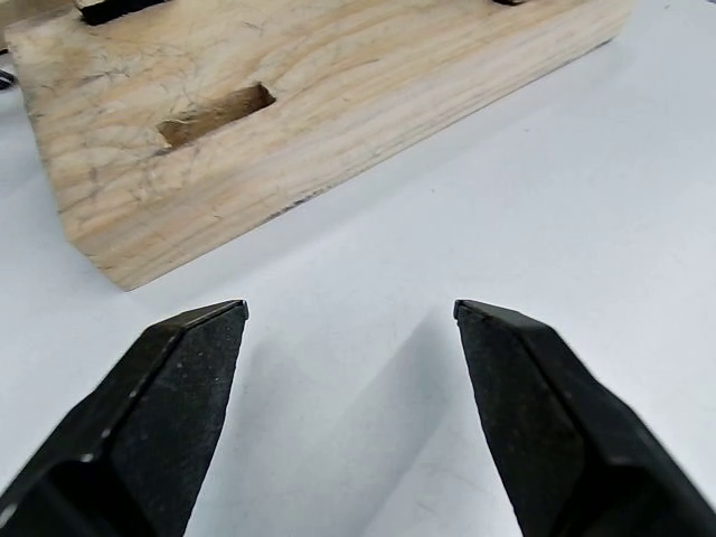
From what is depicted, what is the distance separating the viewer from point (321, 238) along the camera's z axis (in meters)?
0.122

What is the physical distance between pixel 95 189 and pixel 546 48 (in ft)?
0.581

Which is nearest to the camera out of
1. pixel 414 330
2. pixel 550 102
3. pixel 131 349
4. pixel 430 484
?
pixel 131 349

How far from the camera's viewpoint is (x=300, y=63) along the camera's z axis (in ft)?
0.392

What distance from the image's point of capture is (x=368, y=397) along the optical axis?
0.319 ft

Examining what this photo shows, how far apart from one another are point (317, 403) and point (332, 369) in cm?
1.0

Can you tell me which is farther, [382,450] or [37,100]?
[37,100]

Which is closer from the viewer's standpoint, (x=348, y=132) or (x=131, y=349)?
(x=131, y=349)

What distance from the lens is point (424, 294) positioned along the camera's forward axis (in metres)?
0.111

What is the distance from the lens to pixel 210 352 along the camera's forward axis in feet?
0.266

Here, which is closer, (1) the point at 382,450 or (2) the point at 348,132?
(1) the point at 382,450

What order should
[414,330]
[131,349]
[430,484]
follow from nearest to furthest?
[131,349]
[430,484]
[414,330]

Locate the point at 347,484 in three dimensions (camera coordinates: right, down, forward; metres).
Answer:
(-0.002, 0.050, 0.087)

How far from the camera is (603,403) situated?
5.5cm

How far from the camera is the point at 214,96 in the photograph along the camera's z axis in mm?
113

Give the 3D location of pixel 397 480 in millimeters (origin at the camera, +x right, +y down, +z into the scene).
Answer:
(11, 49, 87)

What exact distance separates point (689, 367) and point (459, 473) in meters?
0.074

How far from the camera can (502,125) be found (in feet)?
0.467

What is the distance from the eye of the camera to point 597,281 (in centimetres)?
11.0

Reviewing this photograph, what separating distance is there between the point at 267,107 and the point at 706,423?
0.156m

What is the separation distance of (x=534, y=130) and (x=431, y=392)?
117mm

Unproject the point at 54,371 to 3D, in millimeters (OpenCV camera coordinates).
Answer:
(-91, 25, 102)

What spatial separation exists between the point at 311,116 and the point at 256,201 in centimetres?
3.3
